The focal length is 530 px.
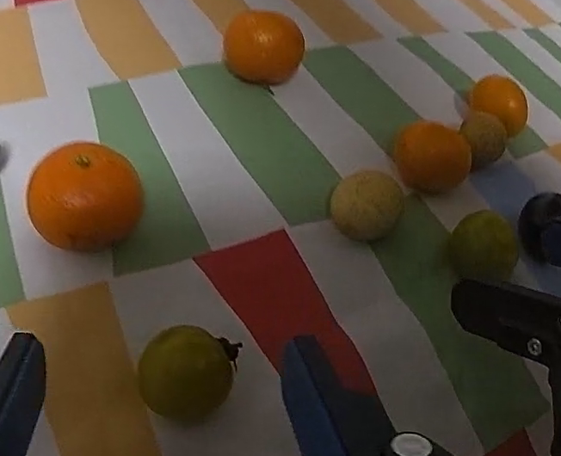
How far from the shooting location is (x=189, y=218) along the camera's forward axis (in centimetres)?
20.3

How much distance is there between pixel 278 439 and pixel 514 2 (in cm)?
43.0

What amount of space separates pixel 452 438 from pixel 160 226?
132 mm

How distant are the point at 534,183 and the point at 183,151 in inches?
7.08

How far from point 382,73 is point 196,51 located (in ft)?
0.352

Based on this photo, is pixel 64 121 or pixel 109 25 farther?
pixel 109 25

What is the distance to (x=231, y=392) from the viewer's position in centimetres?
16.1

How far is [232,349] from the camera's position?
153 mm

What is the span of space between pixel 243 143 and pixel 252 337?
0.318ft

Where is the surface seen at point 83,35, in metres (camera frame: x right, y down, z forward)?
(-0.111, -0.113, 0.277)

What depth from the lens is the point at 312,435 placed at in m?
0.098

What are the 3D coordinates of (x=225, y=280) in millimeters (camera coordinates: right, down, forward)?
(-20, 19, 188)

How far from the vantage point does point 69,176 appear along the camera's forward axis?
166 mm

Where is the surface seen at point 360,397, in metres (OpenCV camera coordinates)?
(0.016, 0.032, 0.097)

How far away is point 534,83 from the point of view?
0.326 meters

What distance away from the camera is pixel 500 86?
25.8 centimetres

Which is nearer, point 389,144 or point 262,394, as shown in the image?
point 262,394

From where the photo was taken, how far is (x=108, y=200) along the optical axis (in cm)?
17.0

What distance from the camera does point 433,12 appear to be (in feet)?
1.197

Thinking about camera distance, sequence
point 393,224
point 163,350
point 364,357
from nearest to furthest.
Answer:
point 163,350 → point 364,357 → point 393,224

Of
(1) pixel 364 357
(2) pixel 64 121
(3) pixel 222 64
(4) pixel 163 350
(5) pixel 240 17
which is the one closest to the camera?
(4) pixel 163 350

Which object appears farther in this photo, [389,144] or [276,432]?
[389,144]

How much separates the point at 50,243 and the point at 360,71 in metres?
0.198
